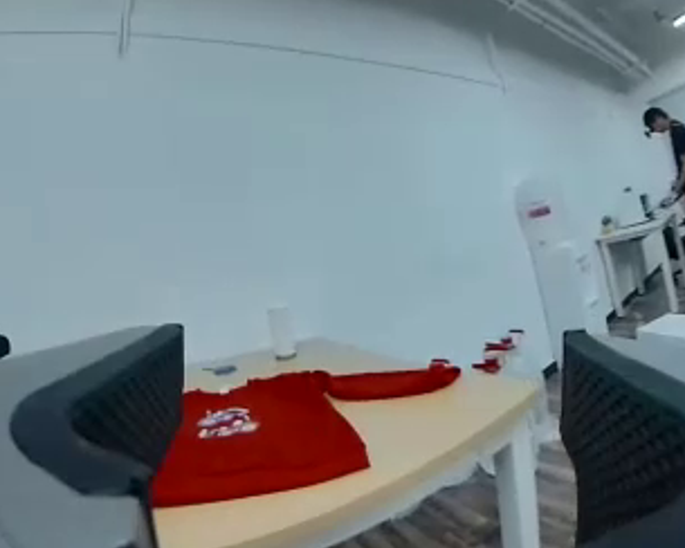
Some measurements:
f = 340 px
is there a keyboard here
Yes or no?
No

The counter at (412, 441) — depth?
It's about 0.50 m away.

